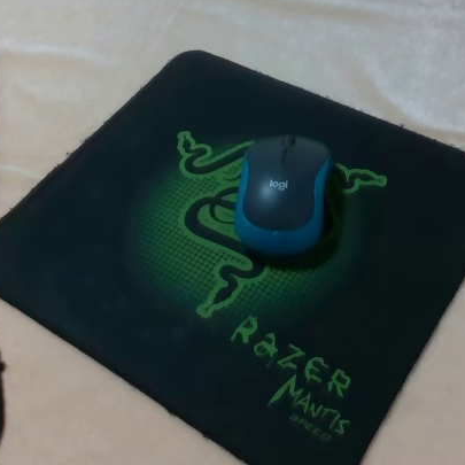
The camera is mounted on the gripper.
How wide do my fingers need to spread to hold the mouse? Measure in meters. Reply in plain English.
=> Close to 0.053m.
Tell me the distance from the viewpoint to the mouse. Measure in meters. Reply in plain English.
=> 0.426m, roughly.
